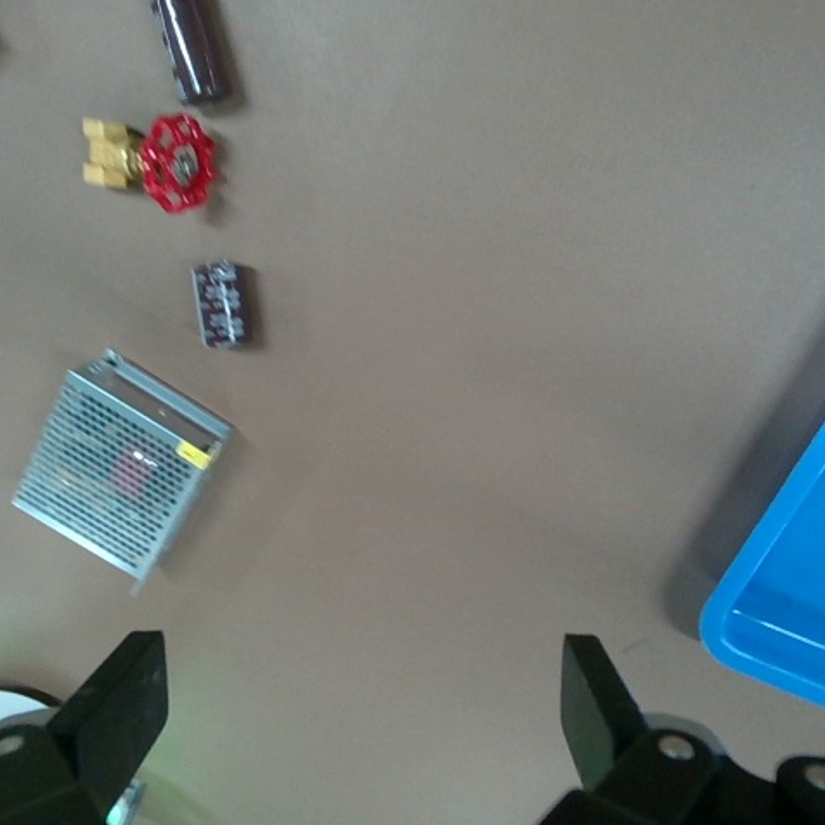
[request] Is the dark electrolytic capacitor at 201,78 leftward or rightward of the gripper?
[reply] left
[request] How far forward along the gripper's axis does the dark electrolytic capacitor at 201,78 sit relative to the gripper's fingertips, in centimeters? Leave out the unit.
[reply] 20.8
